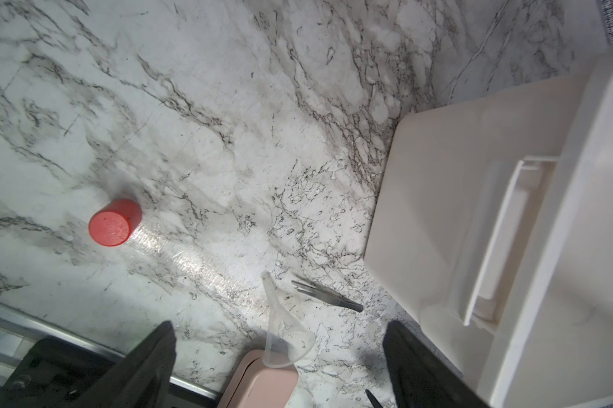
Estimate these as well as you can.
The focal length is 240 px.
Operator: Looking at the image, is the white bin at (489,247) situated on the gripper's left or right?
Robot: Right.
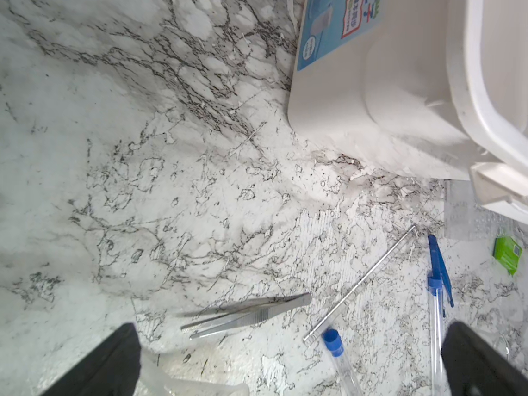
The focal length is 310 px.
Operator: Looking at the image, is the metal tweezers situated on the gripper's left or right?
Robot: Left.
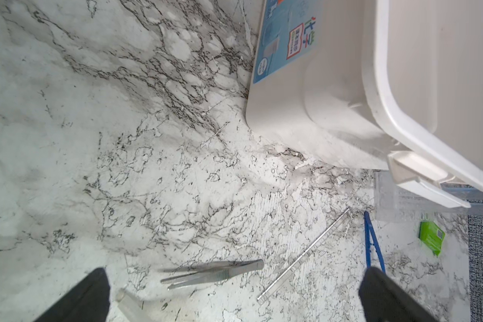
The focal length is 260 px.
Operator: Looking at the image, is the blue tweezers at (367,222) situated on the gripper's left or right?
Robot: Right.
